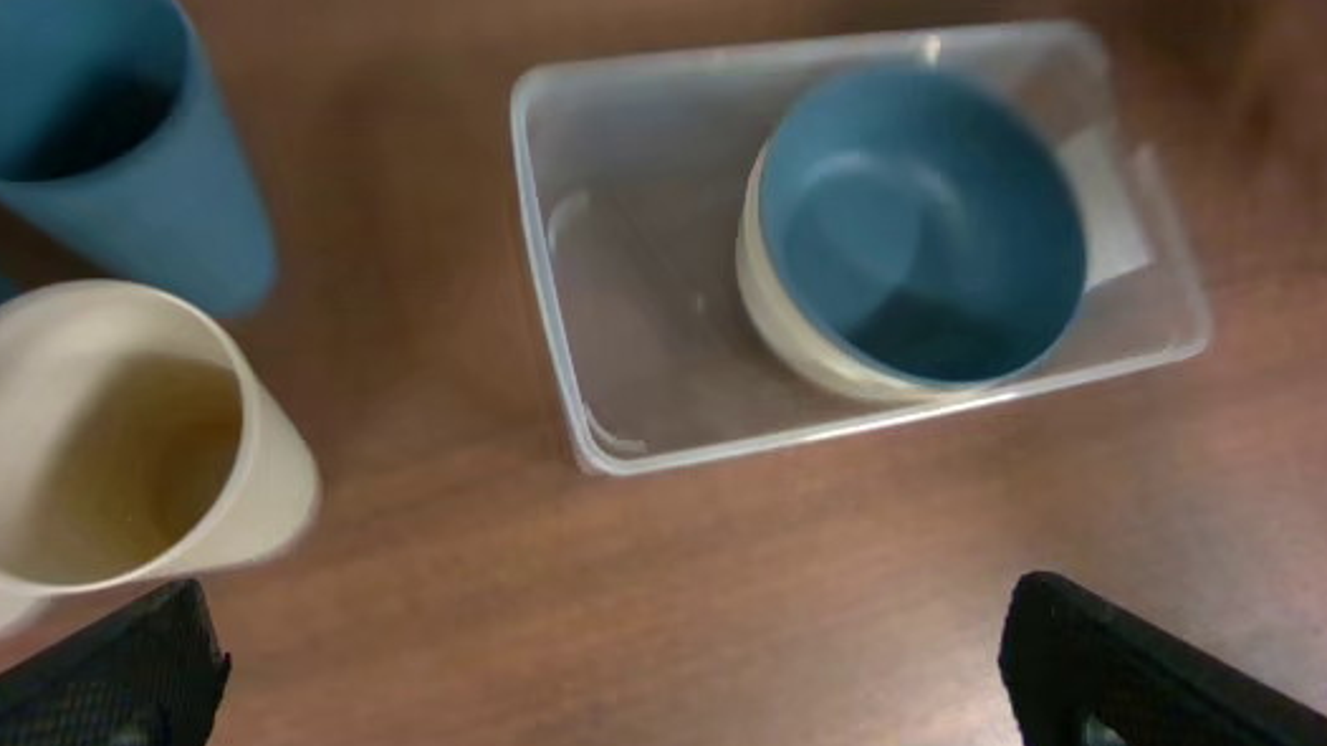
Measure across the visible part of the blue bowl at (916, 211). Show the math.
Physical span ≈ 16.8 cm
Opposite edges: (786, 115), (1058, 338)
Span in the image = √((1058 − 786)² + (338 − 115)²) = 352 px
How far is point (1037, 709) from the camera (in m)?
0.089
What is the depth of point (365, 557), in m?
0.397
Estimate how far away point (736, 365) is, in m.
0.454
